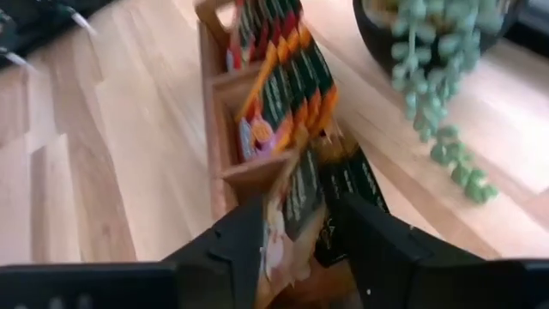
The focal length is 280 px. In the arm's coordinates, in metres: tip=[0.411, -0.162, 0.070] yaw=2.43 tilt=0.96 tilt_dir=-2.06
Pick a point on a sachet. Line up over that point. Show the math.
Sachet: pixel (295, 210)
Going straight down, the gripper lands at: (313, 212)
Error right in the picture ≈ -0.008 m
Error up in the picture ≈ 0.001 m
Picture right, in the arm's axes = (cos(yaw), sin(yaw)) = (cos(2.43), sin(2.43)) = (-0.757, 0.653)
Picture up, in the arm's axes = (-sin(yaw), cos(yaw)) = (-0.653, -0.757)
Move = error right · picture right + error up · picture up = -0.008 · (-0.757, 0.653) + 0.001 · (-0.653, -0.757) = (0.005, -0.006) m
New position = tip + move = (0.411, -0.162) + (0.005, -0.006) = (0.416, -0.168) m
Distance to move = √(0.005² + (-0.006)²) = 0.008 m
Already lined up (within 0.02 m)? 0.008 < 0.02, so yes
